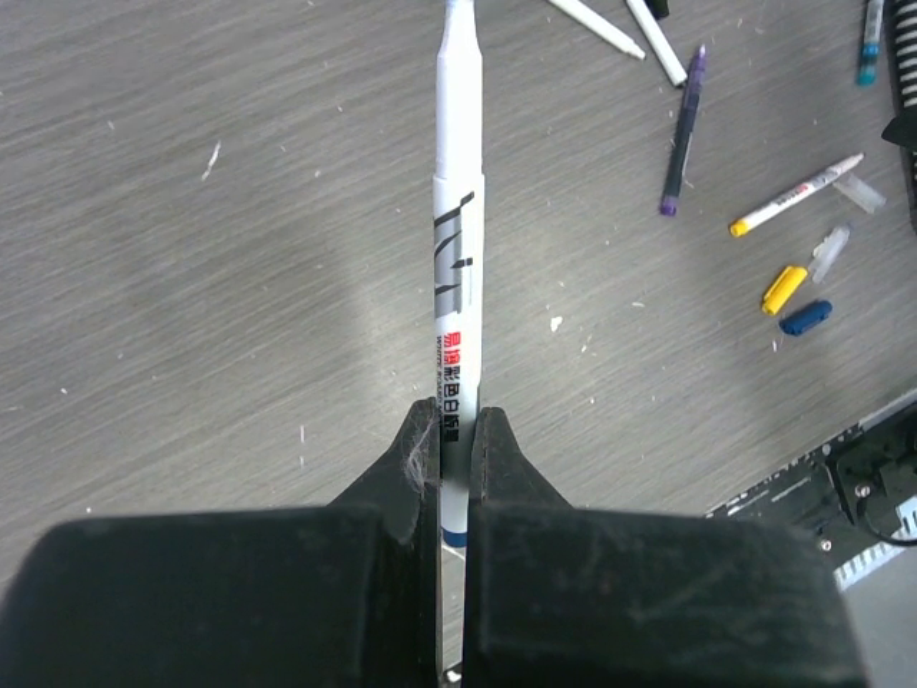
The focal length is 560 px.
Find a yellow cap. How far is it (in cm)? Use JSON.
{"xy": [794, 275], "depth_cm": 42.1}
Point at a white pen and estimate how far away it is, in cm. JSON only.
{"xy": [460, 68], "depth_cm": 9.6}
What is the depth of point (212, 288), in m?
0.337
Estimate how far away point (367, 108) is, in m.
0.347
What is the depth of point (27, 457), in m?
0.322
